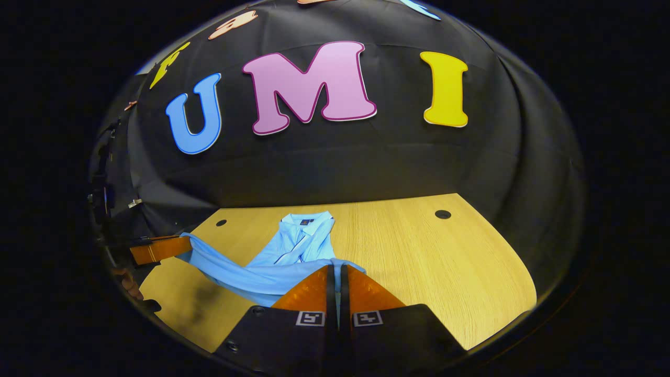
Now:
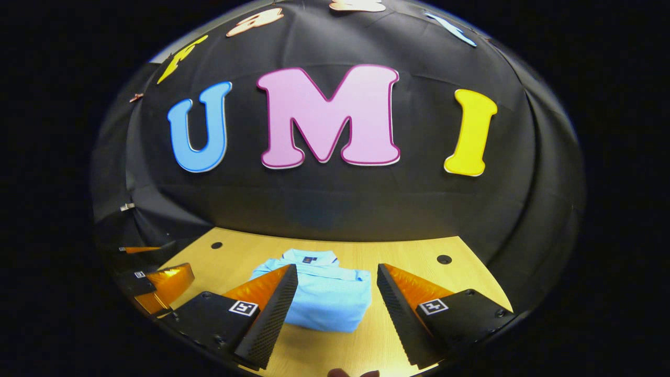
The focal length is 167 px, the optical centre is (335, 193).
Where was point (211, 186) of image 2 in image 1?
[211, 164]
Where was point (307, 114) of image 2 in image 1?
[288, 86]
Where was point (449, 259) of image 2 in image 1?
[448, 214]
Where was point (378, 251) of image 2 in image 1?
[374, 209]
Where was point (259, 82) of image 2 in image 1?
[244, 69]
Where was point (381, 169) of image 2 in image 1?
[362, 124]
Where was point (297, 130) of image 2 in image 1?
[281, 100]
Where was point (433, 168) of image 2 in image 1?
[413, 120]
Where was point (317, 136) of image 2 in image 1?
[298, 102]
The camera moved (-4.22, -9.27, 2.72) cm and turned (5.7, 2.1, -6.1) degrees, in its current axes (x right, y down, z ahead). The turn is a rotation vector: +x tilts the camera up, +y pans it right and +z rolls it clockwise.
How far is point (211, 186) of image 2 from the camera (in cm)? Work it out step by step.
In image 1: (211, 164)
Lens distortion: too large to triangulate
Depth by eye ~ 45.5 cm
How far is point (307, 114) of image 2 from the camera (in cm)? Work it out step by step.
In image 1: (288, 86)
Lens distortion: too large to triangulate
Depth by eye ~ 35.4 cm
